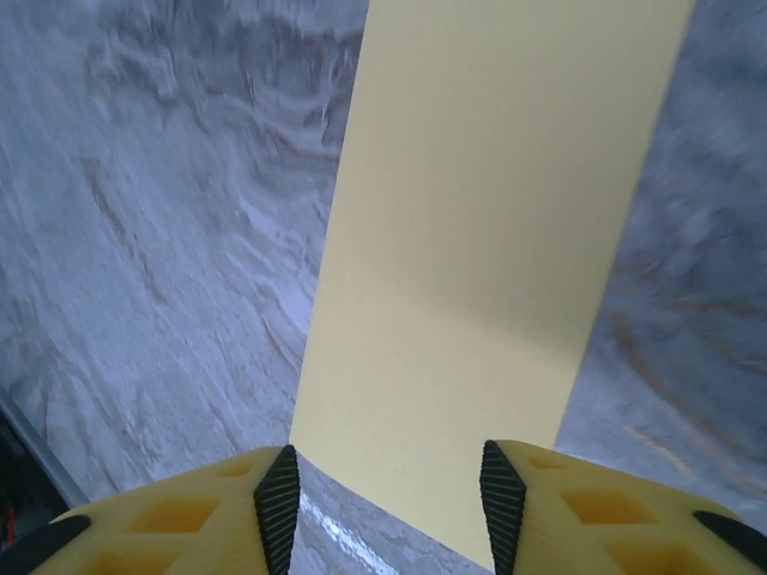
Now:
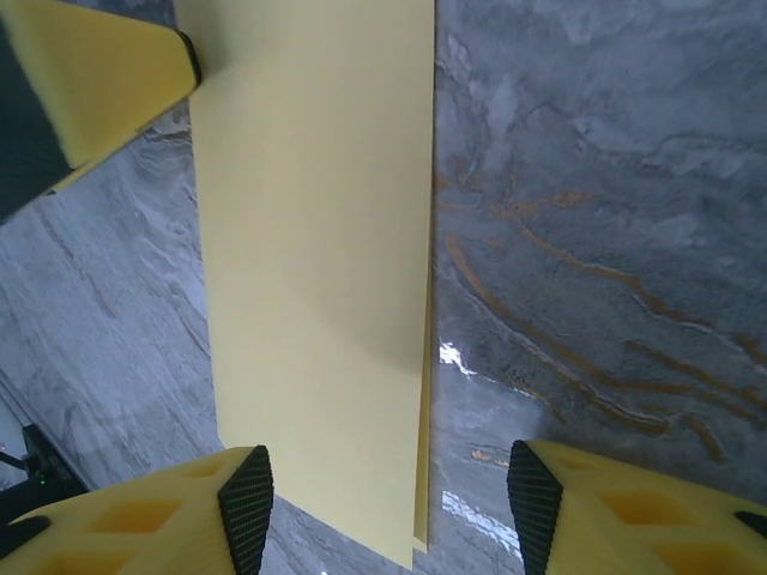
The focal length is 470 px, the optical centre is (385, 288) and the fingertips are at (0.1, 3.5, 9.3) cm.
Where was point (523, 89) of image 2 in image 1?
[718, 219]
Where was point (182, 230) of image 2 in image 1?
[297, 240]
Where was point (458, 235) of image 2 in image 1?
[625, 314]
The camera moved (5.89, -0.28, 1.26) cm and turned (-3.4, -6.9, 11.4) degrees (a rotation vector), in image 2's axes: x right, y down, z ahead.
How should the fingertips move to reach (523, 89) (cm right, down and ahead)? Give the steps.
In image 1: (718, 219)
Lens distortion: small
Corrected for the turn = (718, 219) rotated by (3.4, 6.9, -11.4) degrees = (791, 104)
Shift in x = 791 - 523 = 268 px
Pixels from centre = 791 - 385 = 406 px
Depth = (focal length × move right - pixels from centre × move ahead) / shift = (470 × 5.89 - 406 × 1.26) / 268 = (2768.3 - 511.56) / 268 = 2256.74 / 268 = 8.4 cm
Right of the camera = (x - centre x) × depth / focal length = (523 - 385) × 8.4 / 470 = 2.5 cm
Down from the camera = (y - centre y) × depth / focal length = (89 - 288) × 8.4 / 470 = -3.6 cm
From the fingertips = (right, down, depth) - fingertips = (2.5, -3.6, 8.4) - (0.1, 3.5, 9.3) = (2.4, -7.1, -0.9) cm
Between the fingers? no
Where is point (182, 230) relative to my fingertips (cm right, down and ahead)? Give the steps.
In image 1: (297, 240)
Lens distortion: small
Corrected for the turn = (297, 240) rotated by (3.4, 6.9, -11.4) degrees = (343, 225)
Shift in x = 343 - 182 = 161 px
Pixels from centre = 343 - 385 = -42 px
Depth = (focal length × move right - pixels from centre × move ahead) / shift = (470 × 5.89 - (-42) × 1.26) / 161 = (2768.3 - (-52.92)) / 161 = 2821.22 / 161 = 17.5 cm
Right of the camera = (x - centre x) × depth / focal length = (182 - 385) × 17.5 / 470 = -7.6 cm
Down from the camera = (y - centre y) × depth / focal length = (230 - 288) × 17.5 / 470 = -2.2 cm
From the fingertips = (right, down, depth) - fingertips = (-7.6, -2.2, 17.5) - (0.1, 3.5, 9.3) = (-7.7, -5.7, 8.2) cm
Between the fingers? no
